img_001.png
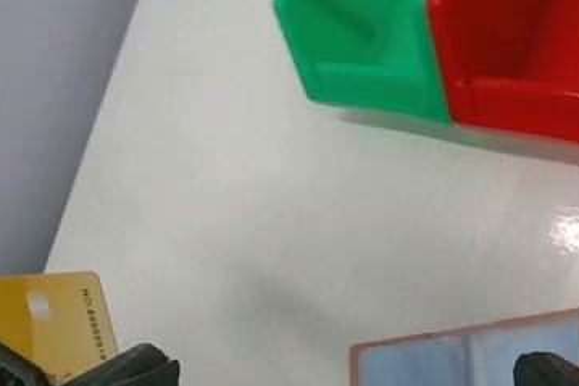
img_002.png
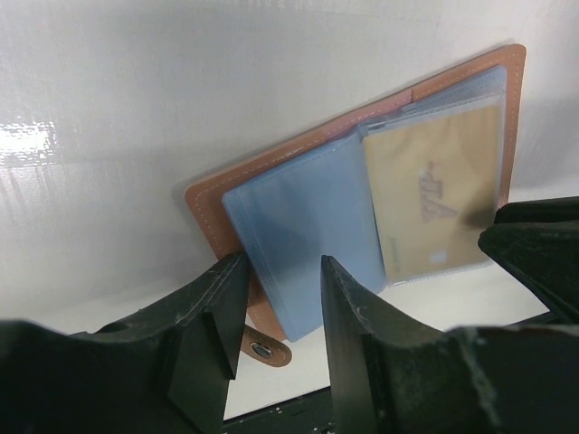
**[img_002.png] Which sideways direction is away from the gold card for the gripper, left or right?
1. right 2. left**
2.

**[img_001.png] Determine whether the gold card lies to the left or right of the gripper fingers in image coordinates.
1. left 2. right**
1.

